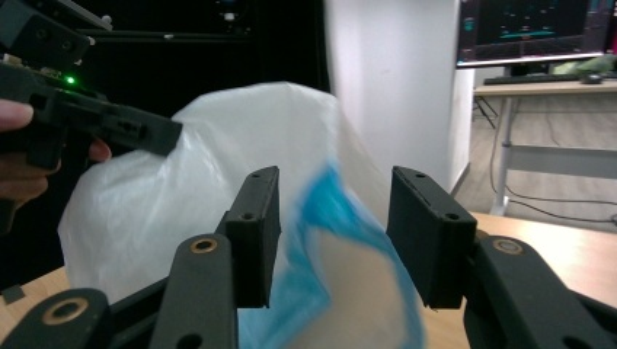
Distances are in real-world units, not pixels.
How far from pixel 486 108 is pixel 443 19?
3065 mm

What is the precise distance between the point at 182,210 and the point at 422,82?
180.5 centimetres

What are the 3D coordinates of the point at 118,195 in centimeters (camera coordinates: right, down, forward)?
(-11.0, 1.3, 18.4)

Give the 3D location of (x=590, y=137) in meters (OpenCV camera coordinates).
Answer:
(2.526, -0.328, 2.812)

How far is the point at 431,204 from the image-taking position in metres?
0.079

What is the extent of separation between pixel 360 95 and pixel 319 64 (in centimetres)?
44.8

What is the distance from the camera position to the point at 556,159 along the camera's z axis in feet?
5.189

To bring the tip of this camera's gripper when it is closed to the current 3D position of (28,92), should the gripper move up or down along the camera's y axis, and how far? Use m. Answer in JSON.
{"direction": "up", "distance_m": 0.052}

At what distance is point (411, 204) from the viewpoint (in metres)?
0.088

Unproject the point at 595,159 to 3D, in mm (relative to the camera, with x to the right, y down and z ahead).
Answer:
(1369, -71, 1494)

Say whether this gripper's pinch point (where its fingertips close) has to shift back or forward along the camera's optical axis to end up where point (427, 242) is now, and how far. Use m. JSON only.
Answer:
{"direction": "back", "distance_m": 0.033}

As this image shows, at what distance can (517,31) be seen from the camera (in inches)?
59.47

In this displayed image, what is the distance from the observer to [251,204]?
79 mm

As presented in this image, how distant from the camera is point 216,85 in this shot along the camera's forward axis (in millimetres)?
1470

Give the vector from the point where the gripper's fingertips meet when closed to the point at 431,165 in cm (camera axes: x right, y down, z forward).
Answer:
(72.9, -6.0, 177.4)

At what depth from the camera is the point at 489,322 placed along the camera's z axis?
65 millimetres

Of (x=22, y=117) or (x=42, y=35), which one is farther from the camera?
(x=42, y=35)

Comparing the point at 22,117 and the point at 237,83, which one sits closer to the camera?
the point at 22,117

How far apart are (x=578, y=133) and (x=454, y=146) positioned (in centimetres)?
196.6

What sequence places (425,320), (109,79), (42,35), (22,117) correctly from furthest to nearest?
(109,79) → (425,320) → (42,35) → (22,117)

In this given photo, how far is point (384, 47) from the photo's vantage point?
5.827ft

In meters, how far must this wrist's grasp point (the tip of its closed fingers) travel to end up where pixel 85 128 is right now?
0.165

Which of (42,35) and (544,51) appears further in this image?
(544,51)

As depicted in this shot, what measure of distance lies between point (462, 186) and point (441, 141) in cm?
52.3

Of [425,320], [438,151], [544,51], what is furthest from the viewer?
[438,151]

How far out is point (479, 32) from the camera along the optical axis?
5.182 feet

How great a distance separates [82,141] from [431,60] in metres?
1.790
